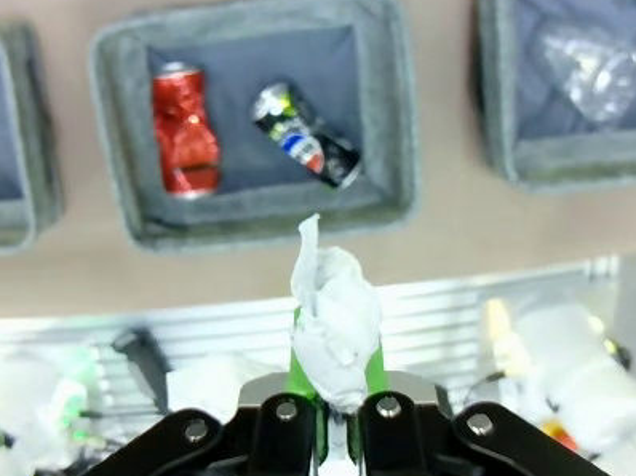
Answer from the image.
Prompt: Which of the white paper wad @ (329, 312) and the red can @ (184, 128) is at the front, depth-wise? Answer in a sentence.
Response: The closer one is the white paper wad.

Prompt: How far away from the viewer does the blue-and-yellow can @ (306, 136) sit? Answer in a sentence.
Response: That's 0.555 metres.

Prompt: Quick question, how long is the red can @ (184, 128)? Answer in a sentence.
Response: I make the red can @ (184, 128) about 0.131 metres.

